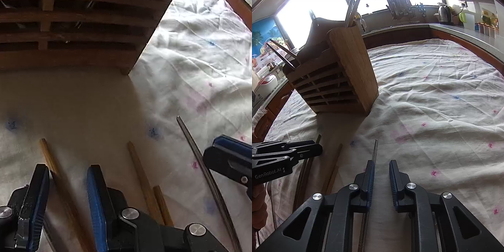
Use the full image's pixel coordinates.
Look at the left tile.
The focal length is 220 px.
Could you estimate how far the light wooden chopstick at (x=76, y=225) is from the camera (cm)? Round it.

The light wooden chopstick at (x=76, y=225) sits about 12 cm away.

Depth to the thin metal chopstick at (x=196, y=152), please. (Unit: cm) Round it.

Its depth is about 17 cm.

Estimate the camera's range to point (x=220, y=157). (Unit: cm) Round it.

Looks like 16 cm.

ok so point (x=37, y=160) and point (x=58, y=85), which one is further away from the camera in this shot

Probably point (x=58, y=85).

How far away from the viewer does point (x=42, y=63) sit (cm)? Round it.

That's 14 cm.

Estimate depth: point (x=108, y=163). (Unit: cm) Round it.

That's 14 cm.

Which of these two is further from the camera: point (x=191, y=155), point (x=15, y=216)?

It would be point (x=191, y=155).

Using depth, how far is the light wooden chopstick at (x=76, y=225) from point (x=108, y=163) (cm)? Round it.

That's roughly 4 cm.

